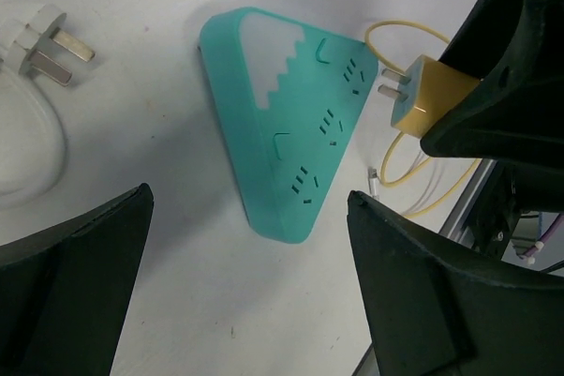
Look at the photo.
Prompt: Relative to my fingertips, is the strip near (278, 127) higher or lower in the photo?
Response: Higher

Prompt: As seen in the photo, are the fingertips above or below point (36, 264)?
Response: Above

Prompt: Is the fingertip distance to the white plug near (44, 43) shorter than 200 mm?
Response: Yes

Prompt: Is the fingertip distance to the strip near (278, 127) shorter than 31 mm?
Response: No

